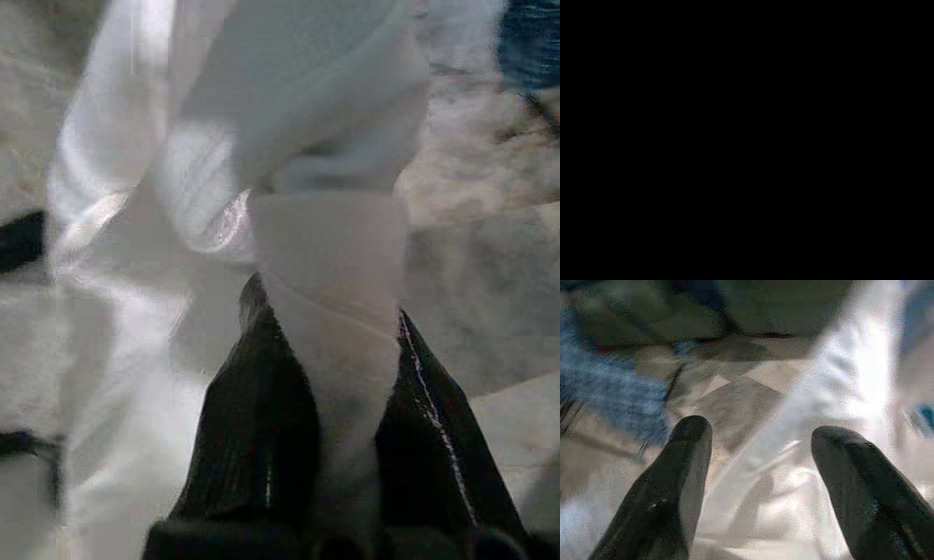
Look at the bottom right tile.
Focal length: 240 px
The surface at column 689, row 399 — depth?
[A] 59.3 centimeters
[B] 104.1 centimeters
[B] 104.1 centimeters
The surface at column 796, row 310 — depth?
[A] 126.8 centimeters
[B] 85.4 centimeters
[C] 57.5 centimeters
[B] 85.4 centimeters
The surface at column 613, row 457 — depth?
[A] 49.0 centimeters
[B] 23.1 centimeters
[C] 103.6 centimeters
[C] 103.6 centimeters
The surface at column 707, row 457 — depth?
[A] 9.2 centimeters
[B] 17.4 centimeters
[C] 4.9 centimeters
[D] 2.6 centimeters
[A] 9.2 centimeters
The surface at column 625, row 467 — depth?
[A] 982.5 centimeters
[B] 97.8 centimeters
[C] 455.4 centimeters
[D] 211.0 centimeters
[B] 97.8 centimeters
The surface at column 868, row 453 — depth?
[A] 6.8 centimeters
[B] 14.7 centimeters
[A] 6.8 centimeters
